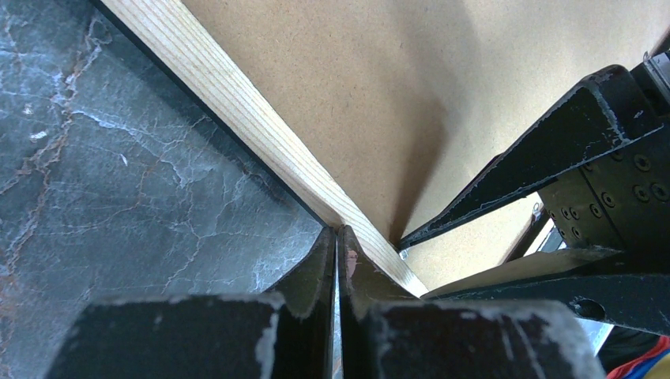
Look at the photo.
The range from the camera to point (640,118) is 9 cm.
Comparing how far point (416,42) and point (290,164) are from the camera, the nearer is point (290,164).
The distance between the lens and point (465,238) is 23 cm.
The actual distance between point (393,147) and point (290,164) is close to 6 cm.
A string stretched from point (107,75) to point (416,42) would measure 12 cm.
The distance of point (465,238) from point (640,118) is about 15 cm.
